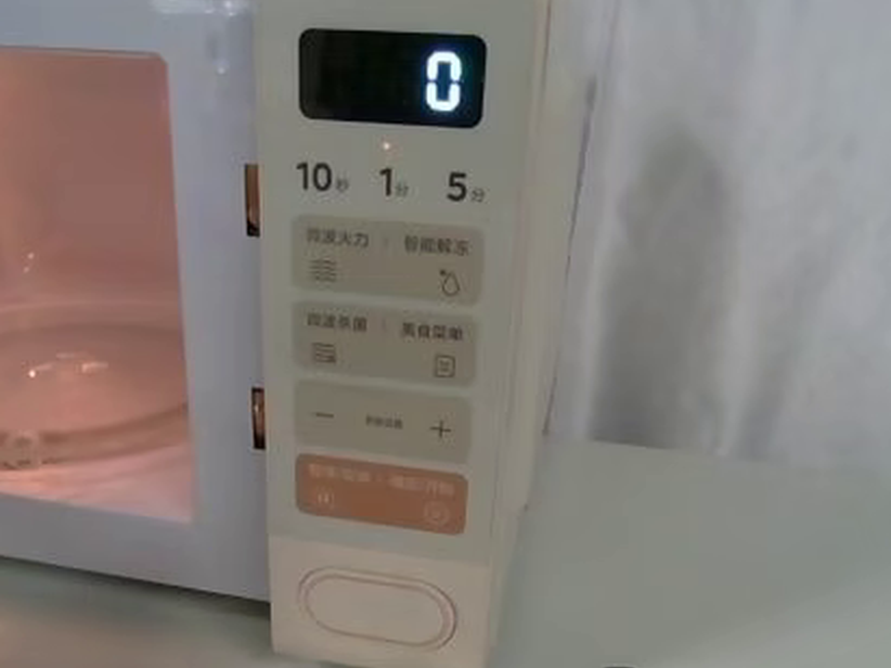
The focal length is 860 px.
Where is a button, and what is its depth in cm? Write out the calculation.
Position in the image: (373, 608)
Edge pixels: (298, 595), (457, 620)
Size in pixels = √((457 − 298)² + (620 − 595)²) = 161 px
Real size ≈ 5.8 cm
Depth = focal length × real size / size in pixels = 860 × 5.8 / 161 = 31.0 cm
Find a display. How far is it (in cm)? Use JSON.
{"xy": [393, 76], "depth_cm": 23.4}
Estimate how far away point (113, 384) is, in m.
0.456
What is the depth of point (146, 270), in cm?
59.6
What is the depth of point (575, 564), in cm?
41.5
